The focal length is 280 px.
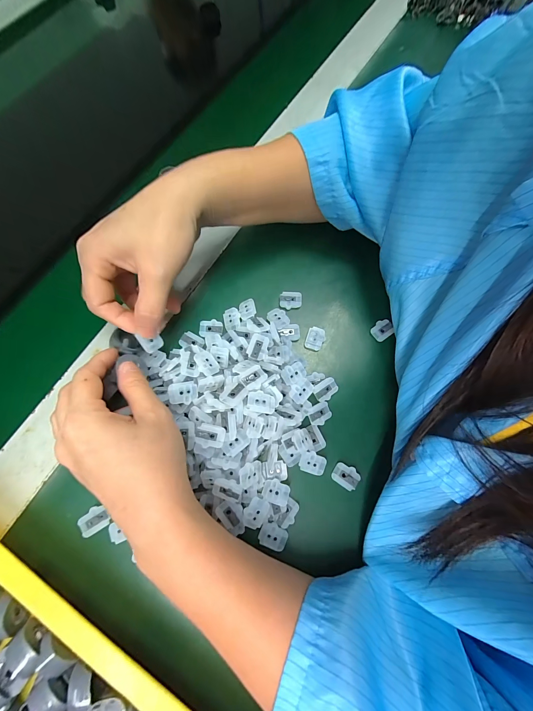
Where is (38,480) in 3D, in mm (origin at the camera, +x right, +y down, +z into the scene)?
(-186, 102, 227)

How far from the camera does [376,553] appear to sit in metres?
0.193

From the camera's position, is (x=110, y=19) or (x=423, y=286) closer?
(x=423, y=286)

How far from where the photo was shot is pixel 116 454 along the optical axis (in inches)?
6.43

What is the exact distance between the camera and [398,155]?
0.212 meters

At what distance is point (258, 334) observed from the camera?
24.0cm

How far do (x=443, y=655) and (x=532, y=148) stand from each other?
278 mm

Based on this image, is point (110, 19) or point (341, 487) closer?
point (341, 487)

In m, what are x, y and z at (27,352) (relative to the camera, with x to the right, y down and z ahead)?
(-0.258, -0.004, 0.301)

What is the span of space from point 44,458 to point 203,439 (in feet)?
0.470

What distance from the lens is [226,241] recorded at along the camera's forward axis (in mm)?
290

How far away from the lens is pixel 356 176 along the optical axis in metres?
0.230

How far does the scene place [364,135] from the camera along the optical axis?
22.0 cm

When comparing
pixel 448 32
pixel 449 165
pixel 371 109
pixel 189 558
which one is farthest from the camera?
pixel 448 32

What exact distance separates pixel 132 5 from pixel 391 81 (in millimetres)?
606

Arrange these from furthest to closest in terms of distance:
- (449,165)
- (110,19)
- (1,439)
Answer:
(110,19), (1,439), (449,165)

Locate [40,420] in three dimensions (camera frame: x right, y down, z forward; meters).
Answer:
(-0.196, 0.056, 0.241)

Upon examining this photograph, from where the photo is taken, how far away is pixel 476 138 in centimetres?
16.9

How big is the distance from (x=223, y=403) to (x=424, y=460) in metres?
0.135

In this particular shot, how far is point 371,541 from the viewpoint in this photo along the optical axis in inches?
7.80

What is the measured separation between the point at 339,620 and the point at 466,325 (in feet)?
0.611

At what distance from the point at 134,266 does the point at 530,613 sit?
11.10 inches

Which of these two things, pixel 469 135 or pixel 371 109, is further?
pixel 371 109
